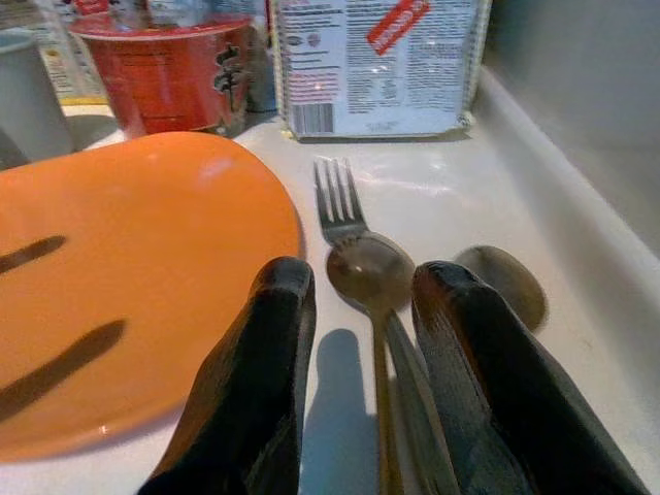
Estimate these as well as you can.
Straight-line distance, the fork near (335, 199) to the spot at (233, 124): 13.2 cm.
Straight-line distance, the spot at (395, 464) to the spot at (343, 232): 11.9 cm.
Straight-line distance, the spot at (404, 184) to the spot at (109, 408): 19.8 cm.
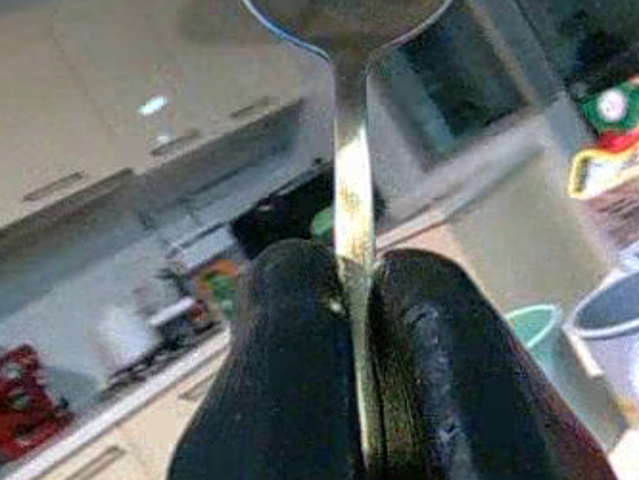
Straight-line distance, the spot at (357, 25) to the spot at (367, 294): 4.9 cm.
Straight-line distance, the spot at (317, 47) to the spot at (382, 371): 6.1 cm.
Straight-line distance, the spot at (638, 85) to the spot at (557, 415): 57.2 cm.
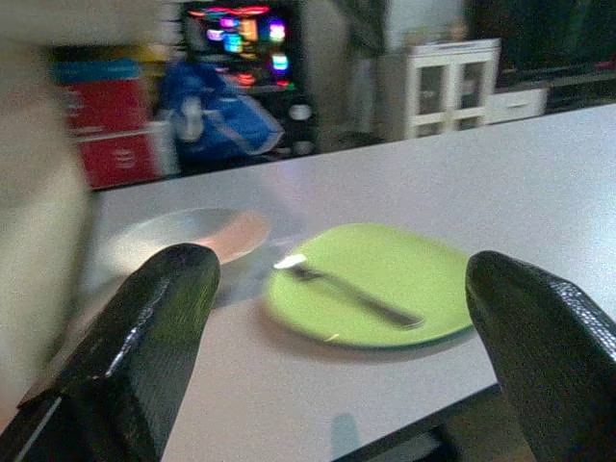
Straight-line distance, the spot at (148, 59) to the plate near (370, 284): 79.2 cm.
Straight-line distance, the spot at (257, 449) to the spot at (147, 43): 90.4 cm.
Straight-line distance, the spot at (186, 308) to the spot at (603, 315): 7.7 cm.
